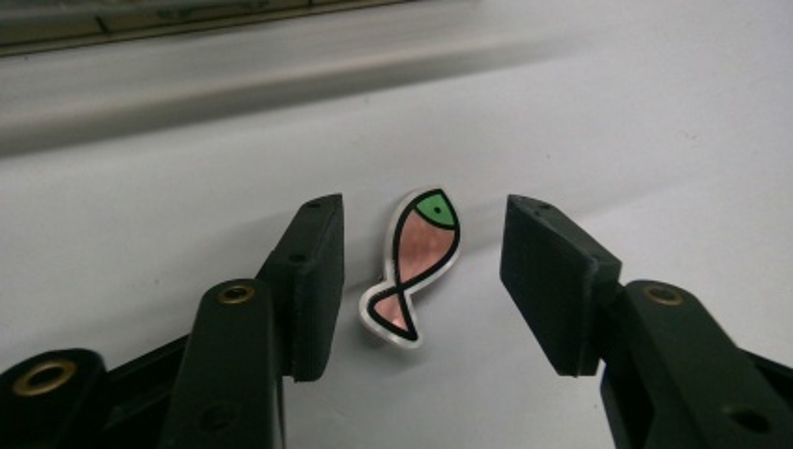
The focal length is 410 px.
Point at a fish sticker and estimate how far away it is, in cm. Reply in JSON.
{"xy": [421, 238], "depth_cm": 12.6}
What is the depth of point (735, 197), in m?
0.17
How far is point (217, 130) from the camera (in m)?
0.13
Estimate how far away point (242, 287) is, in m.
0.07
